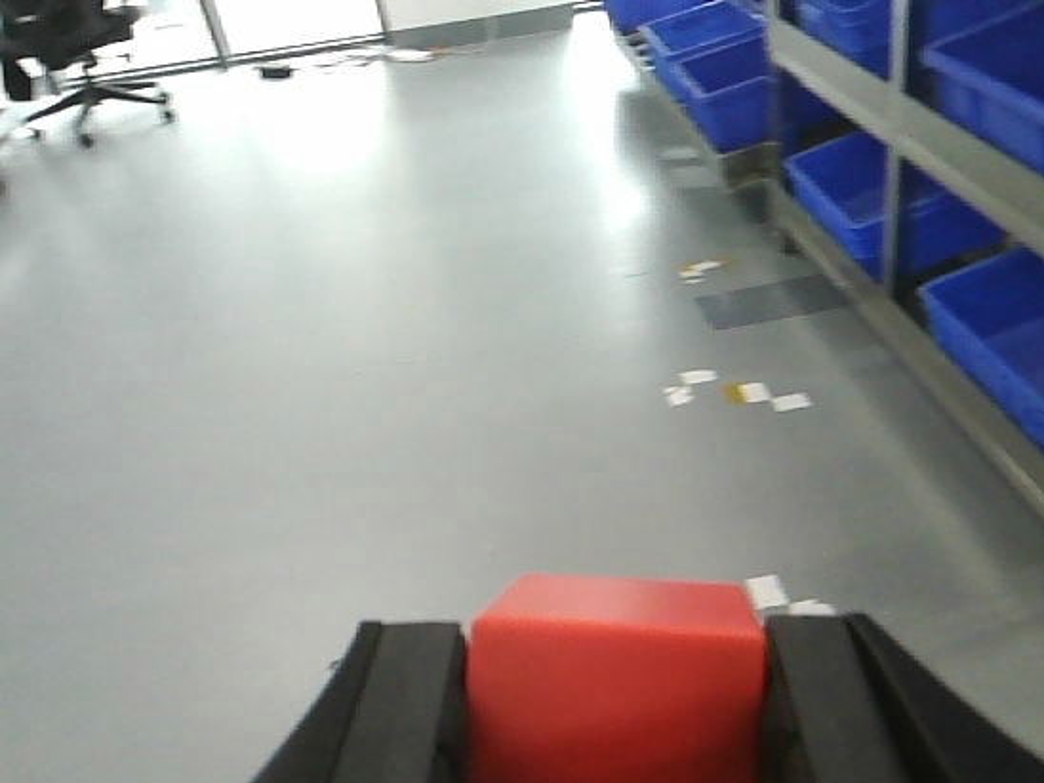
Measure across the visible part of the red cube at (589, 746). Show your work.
Actual span: about 3.2 cm
Edge pixels: (471, 742), (756, 752)
Apparent span = sqrt((756 - 471)^2 + (752 - 742)^2) = 285 px
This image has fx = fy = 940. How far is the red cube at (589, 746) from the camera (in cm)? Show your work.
Depth = focal length * actual span / apparent span = 940 * 3.2 / 285 = 10.6 cm
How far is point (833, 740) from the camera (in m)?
0.091
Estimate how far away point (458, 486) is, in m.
1.808
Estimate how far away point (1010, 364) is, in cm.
167.9
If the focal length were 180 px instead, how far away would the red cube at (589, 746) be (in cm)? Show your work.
Depth = focal length * actual span / apparent span = 180 * 3.2 / 285 = 2.0 cm
